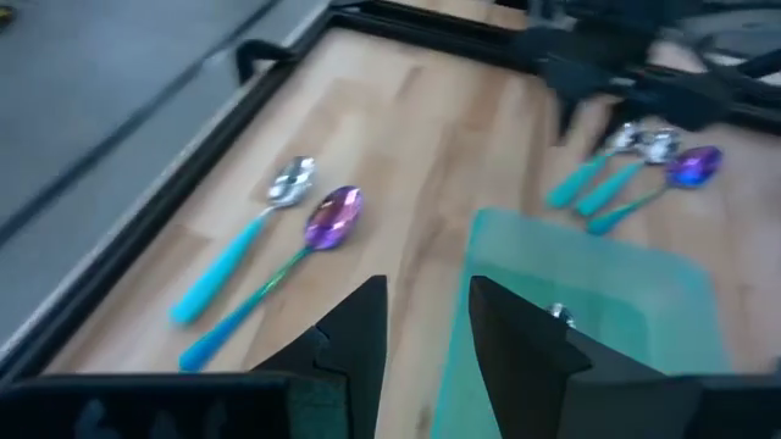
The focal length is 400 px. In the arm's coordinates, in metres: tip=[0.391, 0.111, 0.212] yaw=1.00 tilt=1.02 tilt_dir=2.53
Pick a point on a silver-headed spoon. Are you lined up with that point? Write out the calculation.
Silver-headed spoon: pixel (291, 183)
Going straight down, the gripper lands at: (390, 438)
Offset right in the image ≈ -0.100 m
Offset up in the image ≈ 0.220 m
Image right, in the arm's axes = (cos(yaw), sin(yaw)) = (cos(1.00), sin(1.00)) = (0.540, 0.841)
Image up, in the arm's axes = (-sin(yaw), cos(yaw)) = (-0.841, 0.540)
Move = offset right · image right + offset up · image up = -0.100 · (0.540, 0.841) + 0.220 · (-0.841, 0.540) = (-0.239, 0.035) m
Goal = tip + move = (0.391, 0.111) + (-0.239, 0.035) = (0.152, 0.146) m
Length of the move = √((-0.239)² + 0.035²) = 0.242 m
Lined up (within 0.02 m)? 0.242 ≥ 0.02, so no
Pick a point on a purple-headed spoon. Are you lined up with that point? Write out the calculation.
Purple-headed spoon: pixel (332, 218)
Going straight down, the gripper lands at: (390, 438)
Offset right in the image ≈ -0.055 m
Offset up in the image ≈ 0.175 m
Image right, in the arm's axes = (cos(yaw), sin(yaw)) = (cos(1.00), sin(1.00)) = (0.540, 0.841)
Image up, in the arm's axes = (-sin(yaw), cos(yaw)) = (-0.841, 0.540)
Move = offset right · image right + offset up · image up = -0.055 · (0.540, 0.841) + 0.175 · (-0.841, 0.540) = (-0.177, 0.048) m
Goal = tip + move = (0.391, 0.111) + (-0.177, 0.048) = (0.214, 0.159) m
Length of the move = √((-0.177)² + 0.048²) = 0.183 m
Lined up (within 0.02 m)? 0.183 ≥ 0.02, so no
